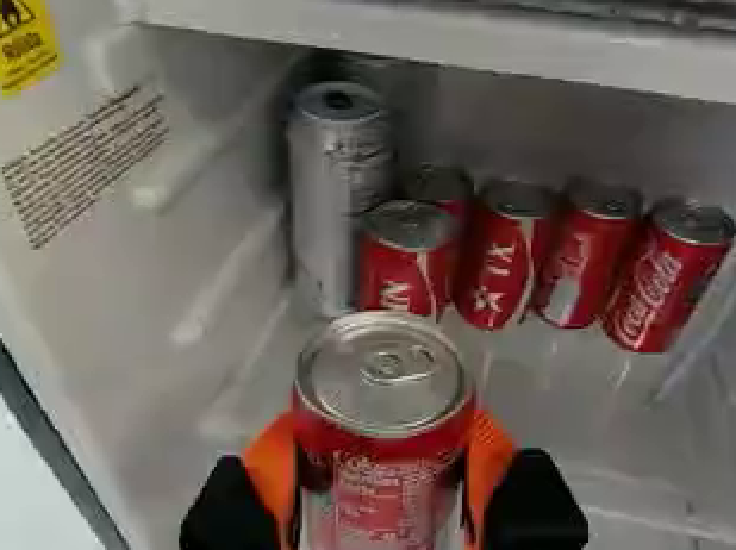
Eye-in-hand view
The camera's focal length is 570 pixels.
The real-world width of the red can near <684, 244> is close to 4.8 cm.
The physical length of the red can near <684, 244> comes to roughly 10.7 cm.
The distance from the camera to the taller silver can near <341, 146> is 33.4 cm.
